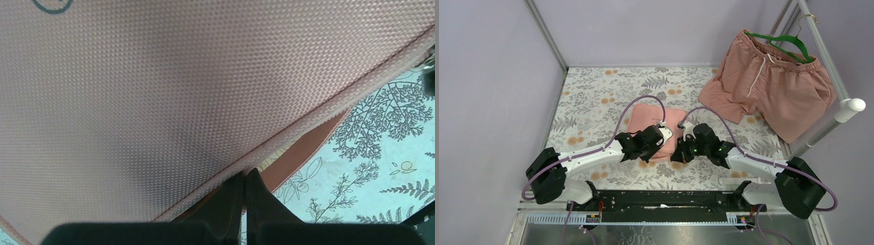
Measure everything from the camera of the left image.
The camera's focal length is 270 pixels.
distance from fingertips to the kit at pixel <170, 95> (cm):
6.4
